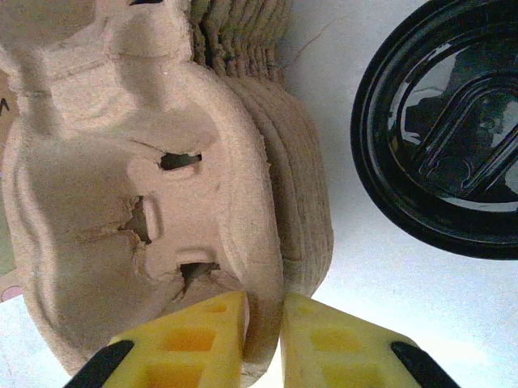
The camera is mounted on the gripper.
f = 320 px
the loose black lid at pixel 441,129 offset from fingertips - Right: 69 mm, then up: 40 mm, then forward: 52 mm
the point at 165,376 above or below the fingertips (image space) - Below
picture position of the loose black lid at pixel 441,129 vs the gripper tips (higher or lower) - Higher
